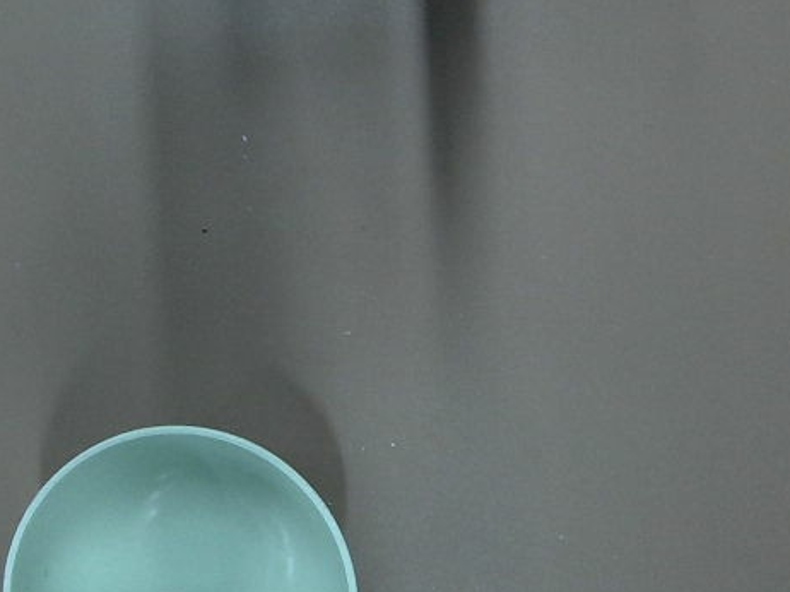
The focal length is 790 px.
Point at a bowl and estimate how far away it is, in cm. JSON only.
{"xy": [180, 577], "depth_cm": 35.0}
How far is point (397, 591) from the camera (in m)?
0.35
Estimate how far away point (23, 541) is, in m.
0.30
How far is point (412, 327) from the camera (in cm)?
34.4
